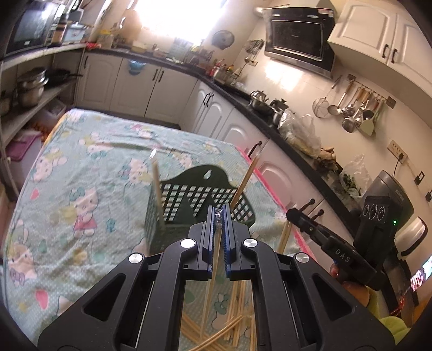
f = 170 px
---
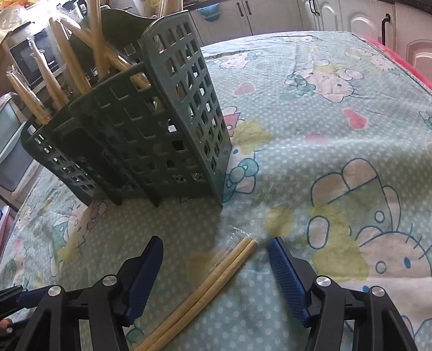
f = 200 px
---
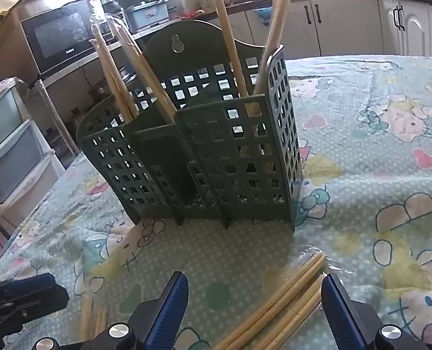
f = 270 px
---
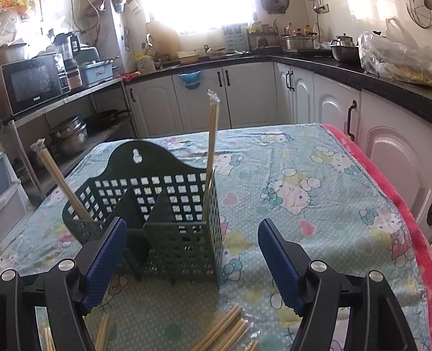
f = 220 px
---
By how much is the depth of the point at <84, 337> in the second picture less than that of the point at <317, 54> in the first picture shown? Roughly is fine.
30 inches
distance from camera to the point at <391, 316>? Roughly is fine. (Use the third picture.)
5 inches
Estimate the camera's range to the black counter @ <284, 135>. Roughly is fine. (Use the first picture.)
27 inches
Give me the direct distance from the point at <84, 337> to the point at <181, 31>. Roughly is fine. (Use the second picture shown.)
9 inches
